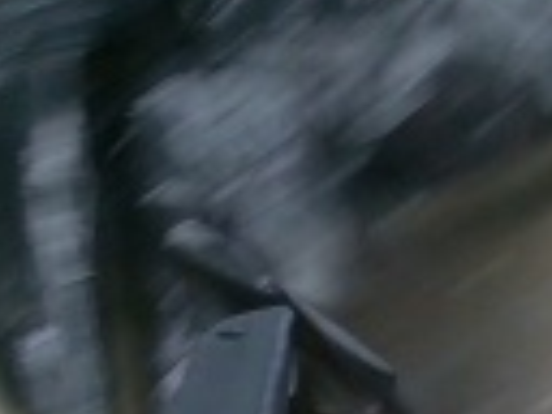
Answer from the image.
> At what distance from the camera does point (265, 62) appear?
About 18.2 cm.
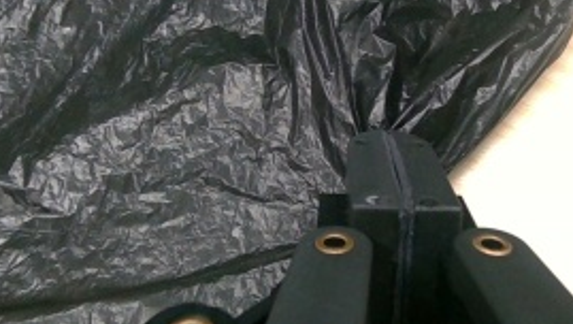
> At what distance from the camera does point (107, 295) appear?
About 11.0 cm.
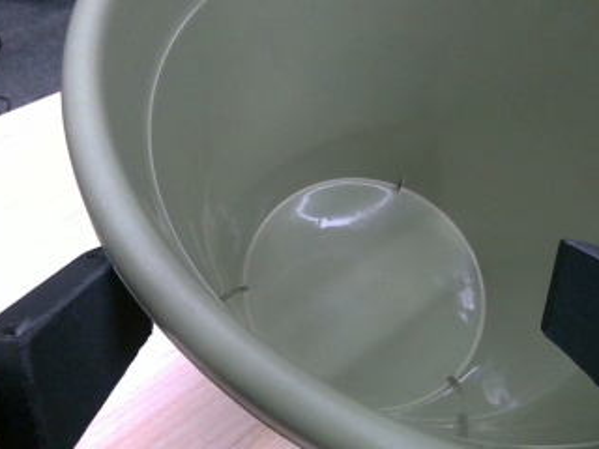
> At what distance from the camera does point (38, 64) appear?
About 123.7 cm.
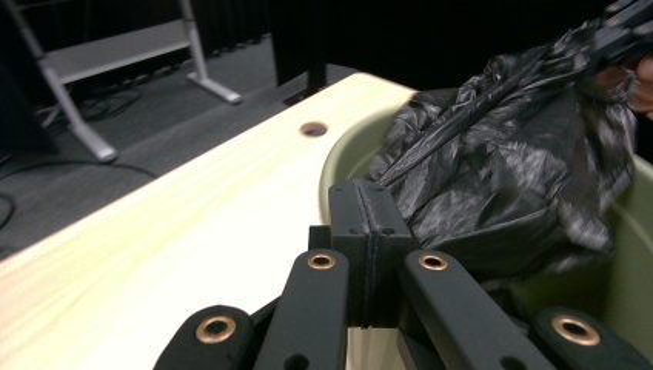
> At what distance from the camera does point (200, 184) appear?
About 48.0 cm.
